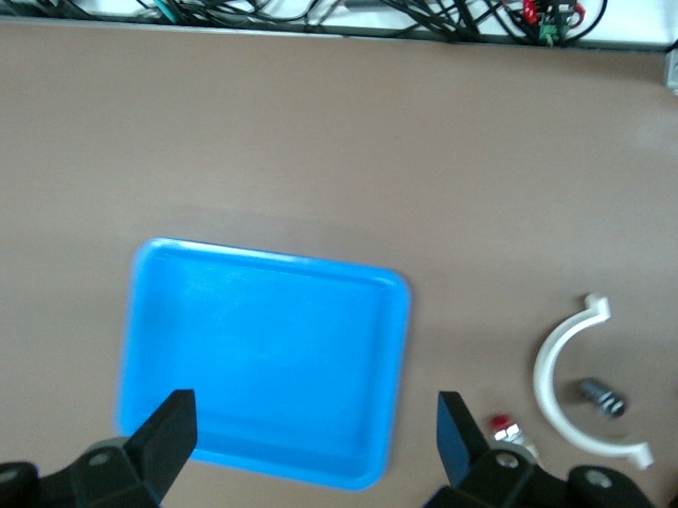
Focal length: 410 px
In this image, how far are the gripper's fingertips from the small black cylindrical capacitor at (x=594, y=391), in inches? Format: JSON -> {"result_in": 16}
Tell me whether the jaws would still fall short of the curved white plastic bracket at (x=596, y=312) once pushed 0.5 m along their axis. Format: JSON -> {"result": false}
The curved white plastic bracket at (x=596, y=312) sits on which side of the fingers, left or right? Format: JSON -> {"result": "right"}
